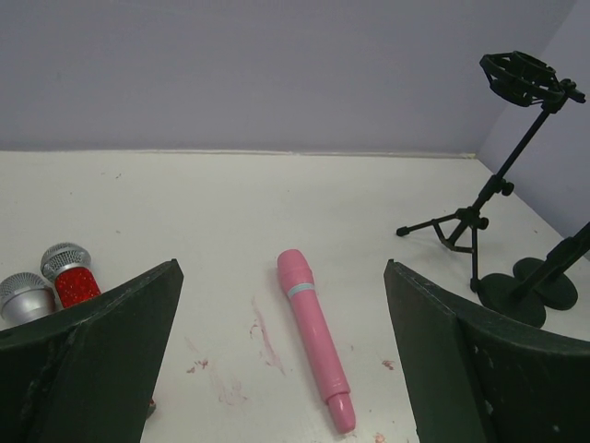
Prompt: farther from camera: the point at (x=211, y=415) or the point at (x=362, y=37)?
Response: The point at (x=362, y=37)

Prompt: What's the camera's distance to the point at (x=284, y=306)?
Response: 487 mm

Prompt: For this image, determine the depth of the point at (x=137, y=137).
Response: 654 mm

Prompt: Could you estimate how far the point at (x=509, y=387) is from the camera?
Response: 63 mm

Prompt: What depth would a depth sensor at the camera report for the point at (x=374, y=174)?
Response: 790 mm

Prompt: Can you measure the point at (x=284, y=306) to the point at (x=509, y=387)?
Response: 435 mm

